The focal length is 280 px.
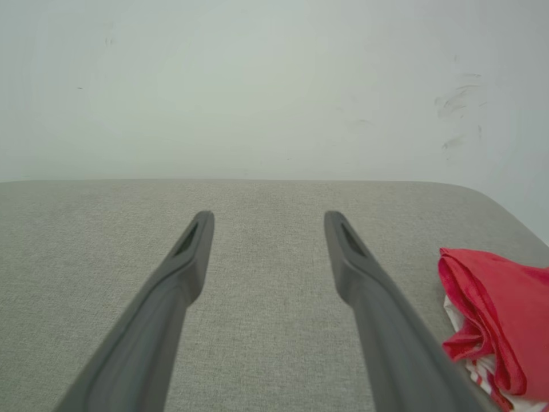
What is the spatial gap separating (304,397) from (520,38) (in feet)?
2.35

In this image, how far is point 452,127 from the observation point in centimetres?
60.8

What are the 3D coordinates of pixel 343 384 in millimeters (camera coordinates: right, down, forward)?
(54, 140, 218)

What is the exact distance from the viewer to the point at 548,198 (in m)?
0.67

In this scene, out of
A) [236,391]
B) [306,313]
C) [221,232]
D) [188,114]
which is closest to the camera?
[236,391]

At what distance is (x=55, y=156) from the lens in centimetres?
72.0

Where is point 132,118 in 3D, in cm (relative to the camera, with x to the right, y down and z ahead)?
(-34.1, -21.1, 65.0)

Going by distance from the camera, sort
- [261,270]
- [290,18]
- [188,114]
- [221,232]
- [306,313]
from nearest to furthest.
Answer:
[306,313] < [261,270] < [221,232] < [290,18] < [188,114]

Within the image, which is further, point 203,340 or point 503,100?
point 503,100

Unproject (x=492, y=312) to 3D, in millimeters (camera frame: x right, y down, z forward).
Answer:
(173, 85, 221)

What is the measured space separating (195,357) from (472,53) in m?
0.69

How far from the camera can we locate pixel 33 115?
66.7 centimetres

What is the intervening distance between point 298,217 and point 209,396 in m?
0.24

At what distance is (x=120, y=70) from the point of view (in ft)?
1.97

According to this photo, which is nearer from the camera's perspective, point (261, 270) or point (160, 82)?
point (261, 270)

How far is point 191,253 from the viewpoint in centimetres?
8.3

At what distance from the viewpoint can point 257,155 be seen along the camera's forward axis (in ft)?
2.21

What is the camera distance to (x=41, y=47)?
1.919ft

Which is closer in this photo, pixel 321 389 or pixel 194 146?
pixel 321 389

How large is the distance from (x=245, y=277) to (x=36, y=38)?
0.73 m

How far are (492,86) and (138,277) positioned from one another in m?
0.73

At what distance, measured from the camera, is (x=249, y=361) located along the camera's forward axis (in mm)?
231
